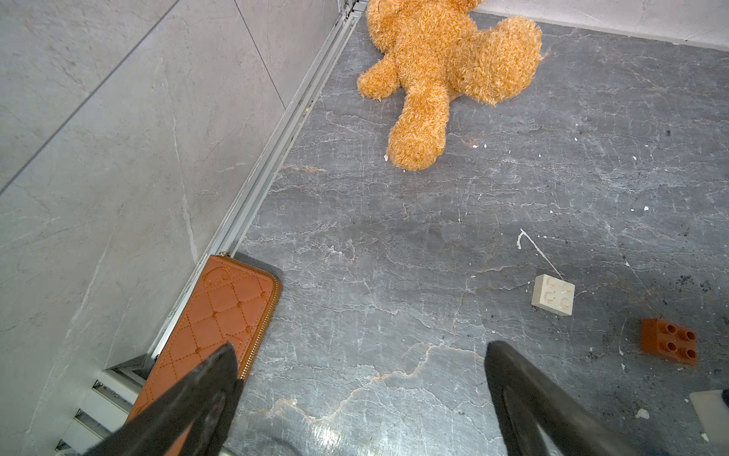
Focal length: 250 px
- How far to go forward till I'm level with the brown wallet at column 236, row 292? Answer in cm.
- 16.8 cm.
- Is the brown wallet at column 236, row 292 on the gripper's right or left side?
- Left.
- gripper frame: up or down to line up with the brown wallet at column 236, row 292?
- Down.
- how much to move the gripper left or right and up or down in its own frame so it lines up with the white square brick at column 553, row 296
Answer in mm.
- Right by 203 mm, then down by 106 mm.
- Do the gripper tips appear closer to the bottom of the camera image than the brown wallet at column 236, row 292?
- Yes.
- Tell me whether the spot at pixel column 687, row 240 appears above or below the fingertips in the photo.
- Above.
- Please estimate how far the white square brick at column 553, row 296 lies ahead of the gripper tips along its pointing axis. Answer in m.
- 0.146 m.
